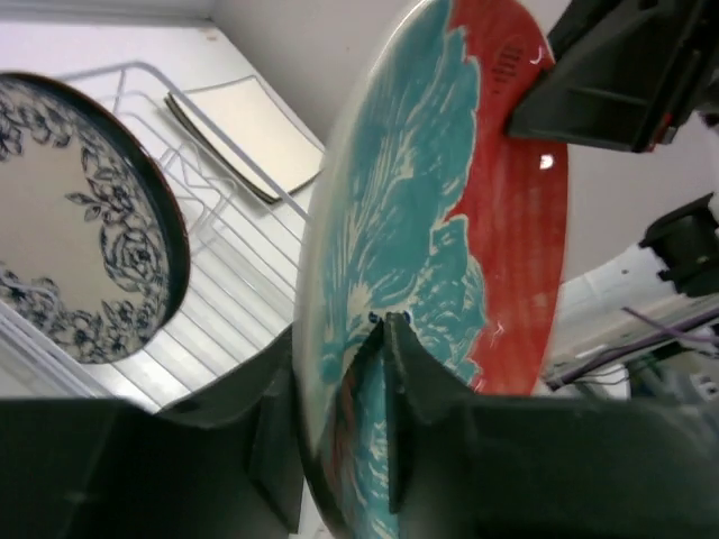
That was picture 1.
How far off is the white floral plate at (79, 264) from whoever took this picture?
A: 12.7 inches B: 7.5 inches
A: 12.7 inches
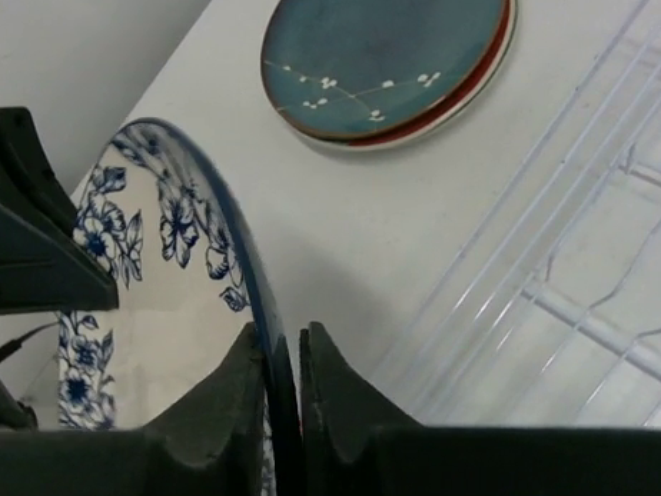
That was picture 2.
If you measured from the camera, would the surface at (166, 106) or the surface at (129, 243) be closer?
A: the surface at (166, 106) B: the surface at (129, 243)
B: the surface at (129, 243)
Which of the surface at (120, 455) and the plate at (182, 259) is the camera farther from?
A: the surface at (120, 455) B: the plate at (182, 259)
B: the plate at (182, 259)
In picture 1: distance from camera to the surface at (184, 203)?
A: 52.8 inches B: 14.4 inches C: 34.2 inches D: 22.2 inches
D: 22.2 inches
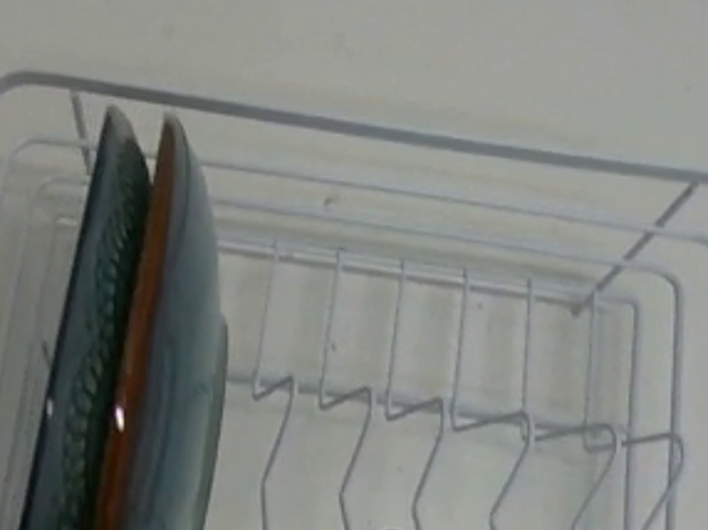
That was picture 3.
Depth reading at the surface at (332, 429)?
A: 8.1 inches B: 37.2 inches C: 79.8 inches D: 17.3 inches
D: 17.3 inches
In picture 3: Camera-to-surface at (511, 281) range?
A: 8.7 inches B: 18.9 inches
B: 18.9 inches
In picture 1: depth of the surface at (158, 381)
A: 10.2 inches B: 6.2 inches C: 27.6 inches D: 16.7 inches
D: 16.7 inches
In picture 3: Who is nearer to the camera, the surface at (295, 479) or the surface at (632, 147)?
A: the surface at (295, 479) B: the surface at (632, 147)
A: the surface at (295, 479)
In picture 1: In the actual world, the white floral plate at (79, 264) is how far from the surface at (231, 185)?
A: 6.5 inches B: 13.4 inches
B: 13.4 inches
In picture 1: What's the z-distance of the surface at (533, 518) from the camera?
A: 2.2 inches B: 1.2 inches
B: 1.2 inches
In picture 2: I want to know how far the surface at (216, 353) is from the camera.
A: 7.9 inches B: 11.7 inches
A: 7.9 inches
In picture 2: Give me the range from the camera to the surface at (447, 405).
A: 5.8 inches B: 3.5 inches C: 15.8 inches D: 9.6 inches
C: 15.8 inches
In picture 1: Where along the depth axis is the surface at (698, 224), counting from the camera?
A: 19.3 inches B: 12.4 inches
A: 19.3 inches
